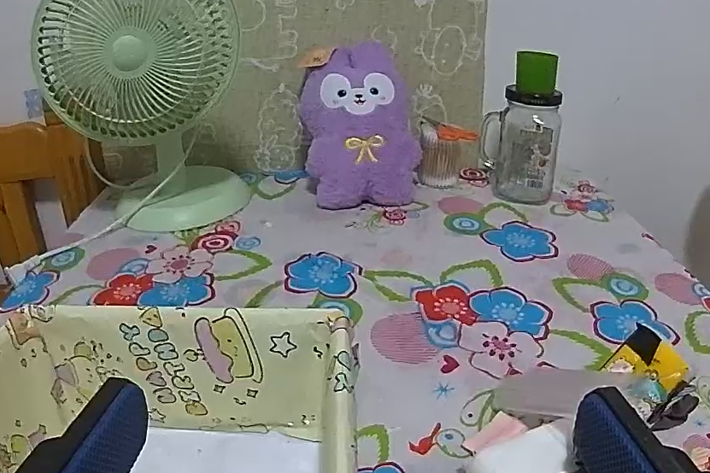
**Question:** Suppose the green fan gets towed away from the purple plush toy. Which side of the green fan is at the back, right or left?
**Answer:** right

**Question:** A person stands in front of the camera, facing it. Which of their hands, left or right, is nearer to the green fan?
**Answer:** right

